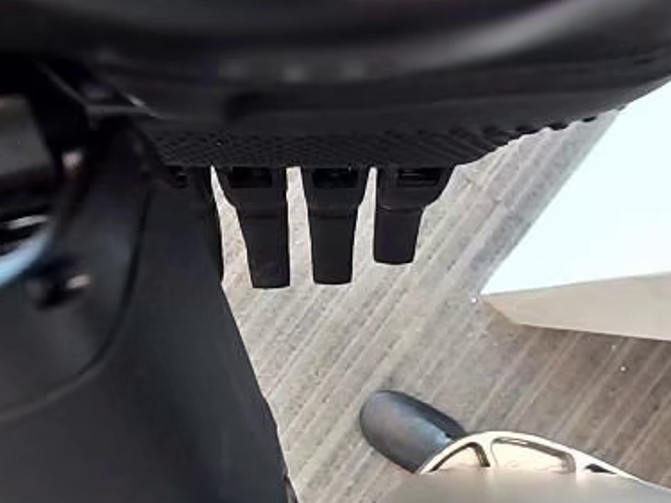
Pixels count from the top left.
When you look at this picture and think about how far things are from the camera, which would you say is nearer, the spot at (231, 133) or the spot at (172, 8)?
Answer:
the spot at (172, 8)
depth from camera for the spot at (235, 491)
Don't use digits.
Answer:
six centimetres
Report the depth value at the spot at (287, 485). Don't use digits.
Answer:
nine centimetres
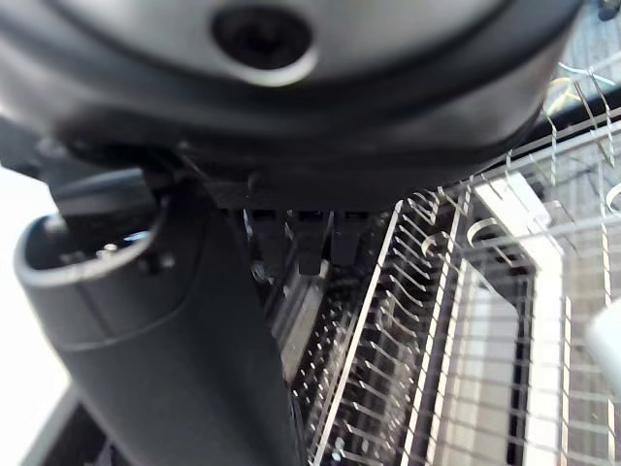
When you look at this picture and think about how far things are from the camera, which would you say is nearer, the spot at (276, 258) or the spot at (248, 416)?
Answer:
the spot at (248, 416)
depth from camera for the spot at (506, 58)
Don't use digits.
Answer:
four centimetres
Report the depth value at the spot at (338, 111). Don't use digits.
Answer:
five centimetres
